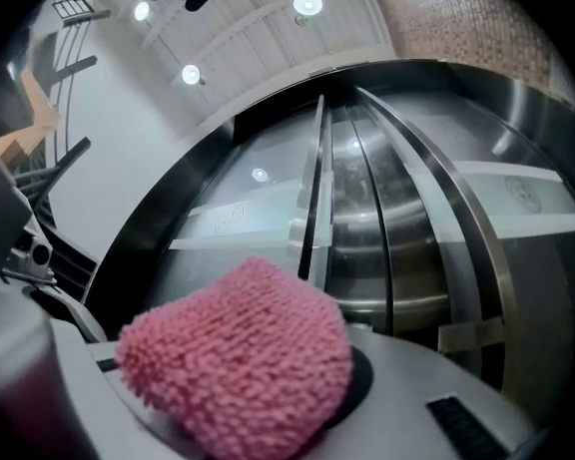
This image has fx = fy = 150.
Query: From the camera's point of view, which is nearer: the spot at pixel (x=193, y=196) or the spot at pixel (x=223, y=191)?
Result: spot at pixel (x=223, y=191)
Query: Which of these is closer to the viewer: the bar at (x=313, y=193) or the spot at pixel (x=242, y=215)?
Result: bar at (x=313, y=193)
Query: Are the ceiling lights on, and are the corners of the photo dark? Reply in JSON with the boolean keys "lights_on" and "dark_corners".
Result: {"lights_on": true, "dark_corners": true}
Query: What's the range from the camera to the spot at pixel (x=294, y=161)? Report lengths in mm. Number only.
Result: 539
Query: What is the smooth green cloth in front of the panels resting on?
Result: The cloth-like item is pink and fuzzy, not smooth and green.
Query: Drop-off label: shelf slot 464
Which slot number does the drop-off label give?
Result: The label gives shelf slot 464.
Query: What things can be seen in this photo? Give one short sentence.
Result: There is a fuzzy cloth-like item, shiny metal and glass panels, part of the gripper, a white wall and a ceiling with round lights.
